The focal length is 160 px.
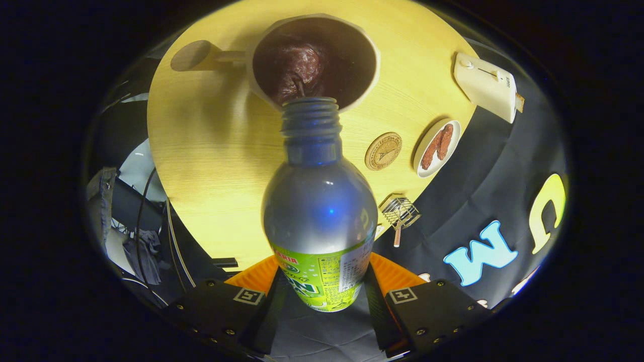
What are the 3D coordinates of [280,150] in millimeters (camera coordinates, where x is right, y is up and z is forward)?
(-71, 66, 240)

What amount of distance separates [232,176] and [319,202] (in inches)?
9.19

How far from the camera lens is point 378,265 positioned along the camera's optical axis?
11.3 cm

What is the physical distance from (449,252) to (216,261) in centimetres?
95.1

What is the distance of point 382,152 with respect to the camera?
12.84 inches

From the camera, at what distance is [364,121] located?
0.26 meters

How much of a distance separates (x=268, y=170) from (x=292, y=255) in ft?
0.70

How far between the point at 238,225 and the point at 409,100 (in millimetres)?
479

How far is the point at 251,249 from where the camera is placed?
0.44 meters

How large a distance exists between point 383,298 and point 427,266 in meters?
0.81

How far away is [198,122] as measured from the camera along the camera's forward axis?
155 millimetres

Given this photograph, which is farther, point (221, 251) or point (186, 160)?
point (221, 251)

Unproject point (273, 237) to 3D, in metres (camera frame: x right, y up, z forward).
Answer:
(-0.026, -0.028, 0.076)

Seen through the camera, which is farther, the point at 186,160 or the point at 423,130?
the point at 423,130

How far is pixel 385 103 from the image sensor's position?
0.24 m

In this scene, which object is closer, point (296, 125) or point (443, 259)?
point (296, 125)

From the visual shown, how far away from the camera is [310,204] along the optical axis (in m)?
0.07

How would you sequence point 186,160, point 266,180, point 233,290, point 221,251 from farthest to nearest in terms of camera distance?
point 221,251, point 266,180, point 186,160, point 233,290

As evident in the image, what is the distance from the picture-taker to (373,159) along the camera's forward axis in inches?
13.12

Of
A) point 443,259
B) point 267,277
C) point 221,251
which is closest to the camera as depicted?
point 267,277

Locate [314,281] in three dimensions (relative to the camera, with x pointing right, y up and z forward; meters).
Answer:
(-0.008, -0.067, 0.086)

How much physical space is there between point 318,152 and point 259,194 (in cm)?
25.7

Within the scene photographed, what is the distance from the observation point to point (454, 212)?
1.762 ft
